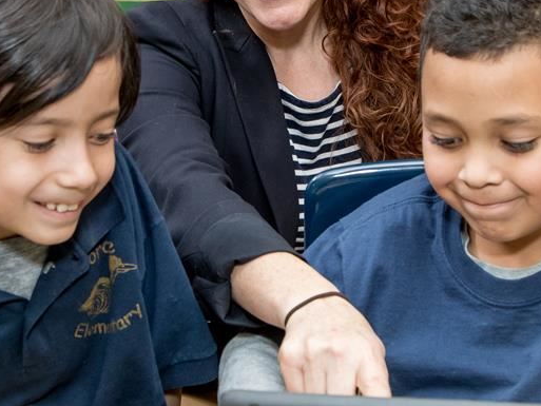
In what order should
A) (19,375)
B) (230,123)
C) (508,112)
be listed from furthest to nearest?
(230,123) > (19,375) > (508,112)

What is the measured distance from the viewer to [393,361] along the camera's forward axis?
1171 millimetres

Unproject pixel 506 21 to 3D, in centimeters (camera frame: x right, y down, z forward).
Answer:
(21, -16, 107)

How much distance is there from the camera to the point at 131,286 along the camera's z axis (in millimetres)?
1280

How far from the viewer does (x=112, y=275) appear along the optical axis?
1.27 metres

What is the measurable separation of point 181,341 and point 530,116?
0.49m

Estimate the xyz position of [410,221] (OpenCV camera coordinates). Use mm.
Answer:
(141, 19, 1205)

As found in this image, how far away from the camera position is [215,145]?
62.6 inches

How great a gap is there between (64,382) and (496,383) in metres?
0.46

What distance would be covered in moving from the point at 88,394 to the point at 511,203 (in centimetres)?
52

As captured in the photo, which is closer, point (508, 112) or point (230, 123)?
point (508, 112)

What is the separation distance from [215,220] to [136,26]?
1.30ft

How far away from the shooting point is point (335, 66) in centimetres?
163

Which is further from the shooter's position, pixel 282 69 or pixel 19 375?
pixel 282 69

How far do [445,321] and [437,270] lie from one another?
5cm

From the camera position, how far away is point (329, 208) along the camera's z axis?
4.54 feet

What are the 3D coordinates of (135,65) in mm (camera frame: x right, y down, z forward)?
(-135, -137, 1203)

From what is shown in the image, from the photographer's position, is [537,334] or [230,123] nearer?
[537,334]

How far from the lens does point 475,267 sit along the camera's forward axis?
1.15 meters

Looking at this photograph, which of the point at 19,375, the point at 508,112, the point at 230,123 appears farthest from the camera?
the point at 230,123

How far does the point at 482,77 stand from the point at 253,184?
1.93 ft

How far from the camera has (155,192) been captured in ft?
4.54

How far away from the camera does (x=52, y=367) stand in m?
1.26
